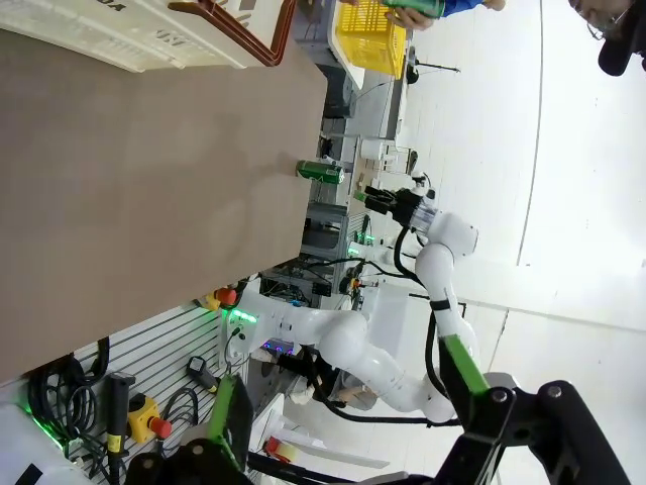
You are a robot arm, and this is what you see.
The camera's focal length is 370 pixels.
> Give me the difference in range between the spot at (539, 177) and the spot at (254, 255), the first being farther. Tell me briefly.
2.92 m, approximately.
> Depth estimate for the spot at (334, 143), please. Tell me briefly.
3.94 m or so.
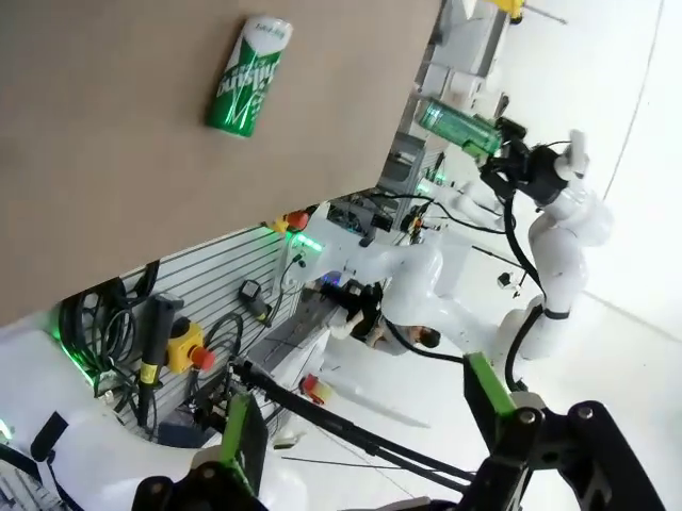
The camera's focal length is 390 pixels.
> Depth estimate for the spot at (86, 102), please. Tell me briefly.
0.24 m or so.
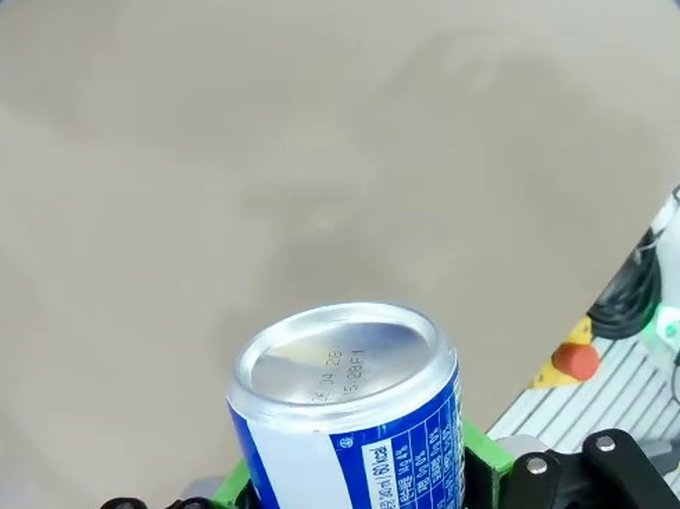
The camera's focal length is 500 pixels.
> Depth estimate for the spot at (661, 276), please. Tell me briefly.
0.55 m or so.
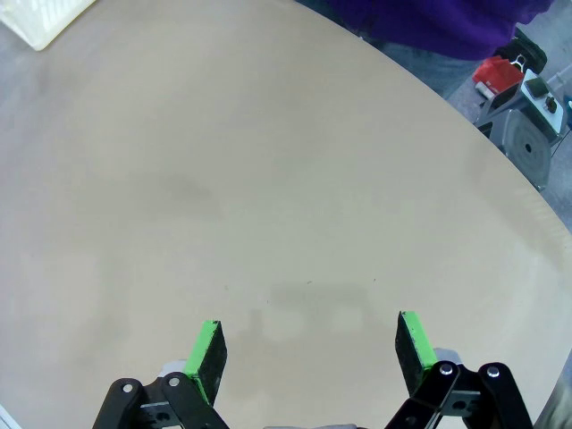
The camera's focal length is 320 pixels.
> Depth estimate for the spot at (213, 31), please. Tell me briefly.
0.32 m or so.
